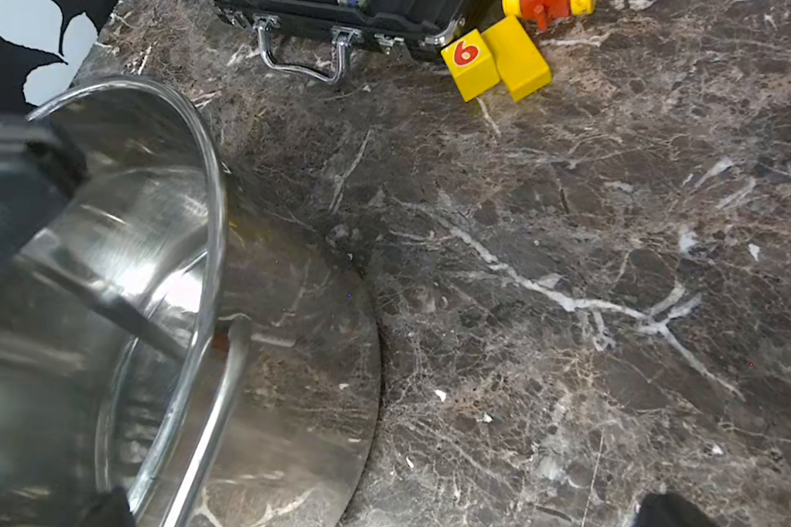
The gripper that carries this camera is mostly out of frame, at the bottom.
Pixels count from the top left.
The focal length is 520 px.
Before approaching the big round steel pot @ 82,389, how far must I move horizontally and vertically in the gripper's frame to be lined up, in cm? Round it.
In gripper coordinates, pointing the fingers straight at the big round steel pot @ 82,389 calls for a shift of 21 cm left and 18 cm down.
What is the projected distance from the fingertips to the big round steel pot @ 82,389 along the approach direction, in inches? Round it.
Along the tool axis, the big round steel pot @ 82,389 sits beyond the tool tip by 9 in.
